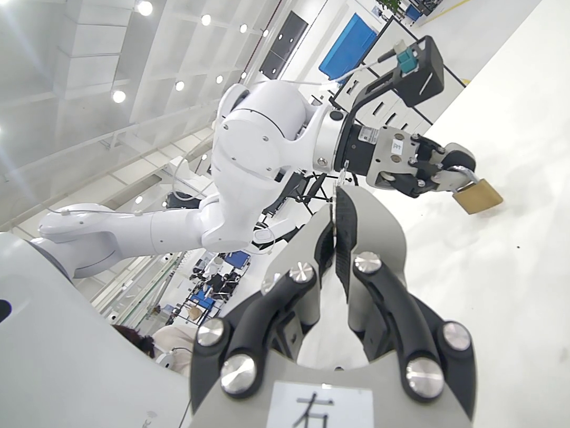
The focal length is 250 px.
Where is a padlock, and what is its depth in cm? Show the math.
Pixel: (475, 197)
Edge pixels: (457, 202), (481, 179)
Apparent size = sqrt((481 - 457)^2 + (202 - 179)^2) = 33 px
Real size ≈ 3.6 cm
Distance from the camera = focal length * real size / apparent size = 250 * 3.6 / 33 = 27.3 cm
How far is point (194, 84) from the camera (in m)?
5.01
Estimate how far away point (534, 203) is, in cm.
23.7
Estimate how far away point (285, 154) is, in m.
0.28
